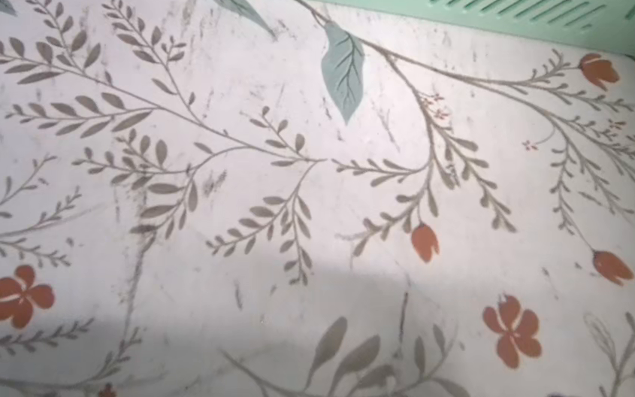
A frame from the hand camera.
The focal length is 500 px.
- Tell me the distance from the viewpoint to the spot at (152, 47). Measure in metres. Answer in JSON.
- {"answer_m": 0.161}
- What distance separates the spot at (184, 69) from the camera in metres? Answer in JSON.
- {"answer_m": 0.159}
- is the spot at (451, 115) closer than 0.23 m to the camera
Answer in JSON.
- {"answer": true}
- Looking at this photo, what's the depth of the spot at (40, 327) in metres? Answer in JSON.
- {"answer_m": 0.123}
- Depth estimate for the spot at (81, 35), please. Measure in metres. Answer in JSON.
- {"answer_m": 0.158}
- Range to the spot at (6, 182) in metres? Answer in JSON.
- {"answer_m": 0.135}
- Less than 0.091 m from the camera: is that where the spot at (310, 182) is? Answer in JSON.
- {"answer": false}
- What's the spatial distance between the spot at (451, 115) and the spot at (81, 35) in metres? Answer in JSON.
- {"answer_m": 0.125}
